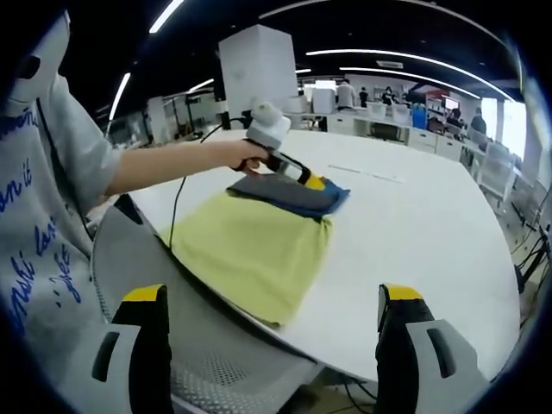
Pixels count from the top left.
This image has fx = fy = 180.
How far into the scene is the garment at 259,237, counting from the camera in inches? 14.5 in
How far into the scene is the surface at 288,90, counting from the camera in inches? 117.6 in
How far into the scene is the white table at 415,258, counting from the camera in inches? 10.2 in
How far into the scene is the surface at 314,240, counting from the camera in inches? 13.5 in
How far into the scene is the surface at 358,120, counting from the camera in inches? 88.1 in
